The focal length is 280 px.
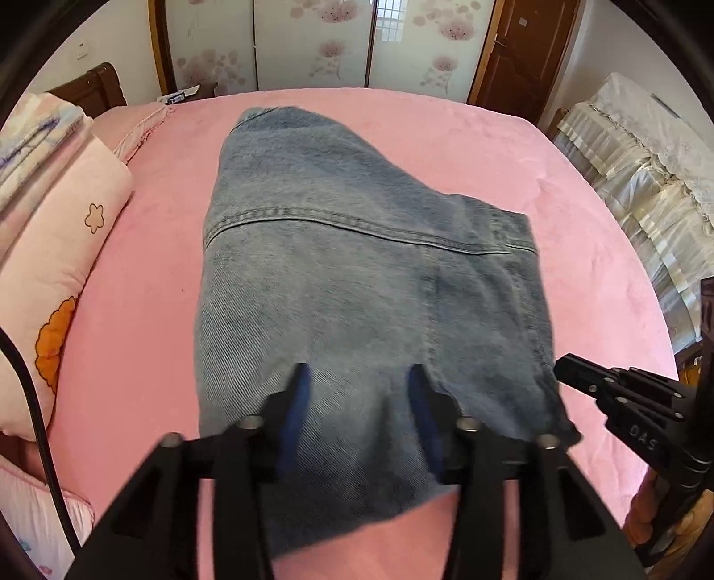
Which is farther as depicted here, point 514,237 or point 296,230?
point 514,237

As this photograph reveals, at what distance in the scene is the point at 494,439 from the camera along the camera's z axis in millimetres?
65

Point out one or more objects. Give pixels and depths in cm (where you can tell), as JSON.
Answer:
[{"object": "pink bed", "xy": [133, 357], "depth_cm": 30.2}, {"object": "cream covered sofa", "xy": [646, 178]}, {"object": "black cable", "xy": [31, 401]}]

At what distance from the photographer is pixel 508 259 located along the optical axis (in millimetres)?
210

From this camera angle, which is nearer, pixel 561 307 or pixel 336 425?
pixel 336 425

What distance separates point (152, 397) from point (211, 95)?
5.472 ft

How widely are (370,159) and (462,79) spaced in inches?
69.86

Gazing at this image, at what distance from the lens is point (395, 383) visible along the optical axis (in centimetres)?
15.2

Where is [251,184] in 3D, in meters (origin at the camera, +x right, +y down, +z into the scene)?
(-0.067, -0.077, 0.157)

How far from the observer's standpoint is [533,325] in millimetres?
193

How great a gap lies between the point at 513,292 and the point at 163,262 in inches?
19.76

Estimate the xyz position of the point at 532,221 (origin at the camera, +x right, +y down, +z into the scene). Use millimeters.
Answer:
(396, -185, 507)

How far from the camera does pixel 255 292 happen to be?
0.129 meters

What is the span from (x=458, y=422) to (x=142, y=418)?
386 mm

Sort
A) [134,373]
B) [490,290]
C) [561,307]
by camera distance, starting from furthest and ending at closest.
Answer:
[561,307] > [134,373] > [490,290]

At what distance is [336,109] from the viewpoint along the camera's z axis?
71.6 centimetres

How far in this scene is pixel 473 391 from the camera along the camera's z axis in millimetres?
174

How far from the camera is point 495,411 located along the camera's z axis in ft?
0.564
